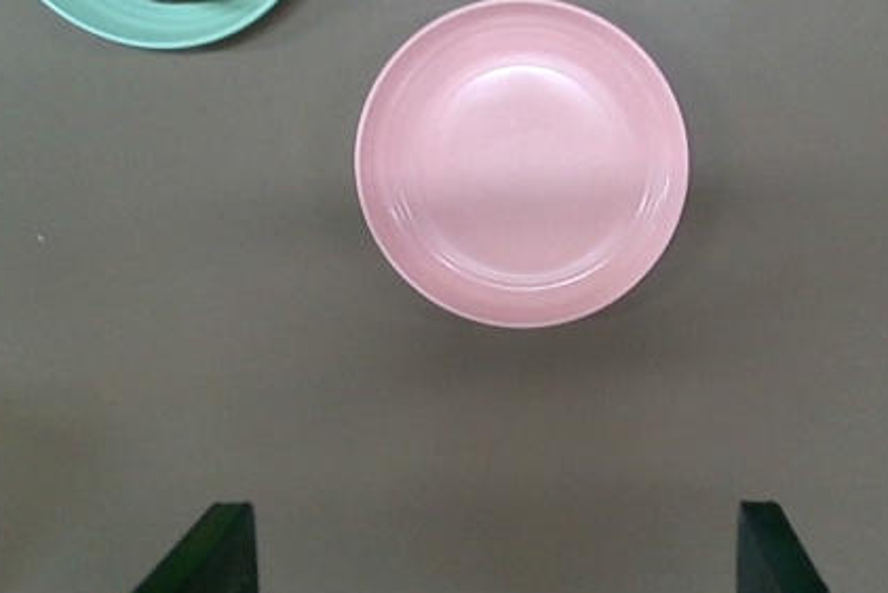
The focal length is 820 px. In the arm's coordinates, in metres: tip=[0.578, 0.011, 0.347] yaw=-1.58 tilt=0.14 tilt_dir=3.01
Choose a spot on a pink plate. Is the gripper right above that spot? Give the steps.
Pink plate: at (526, 163)
Going straight down, the gripper lands at: (543, 180)
Offset right in the image ~ -0.011 m
Offset up in the image ~ 0.011 m
Image right, in the arm's axes = (cos(yaw), sin(yaw)) = (cos(-1.58), sin(-1.58)) = (-0.009, -1.000)
Image up, in the arm's axes = (-sin(yaw), cos(yaw)) = (1.000, -0.009)
Move = offset right * image right + offset up * image up = -0.011 * (-0.009, -1.000) + 0.011 * (1.000, -0.009) = (0.011, 0.011) m
New position = tip + move = (0.578, 0.011) + (0.011, 0.011) = (0.589, 0.022) m
Distance to move = sqrt(0.011**2 + 0.011**2) = 0.016 m
Lined up (within 0.02 m)? 0.016 < 0.02, so yes
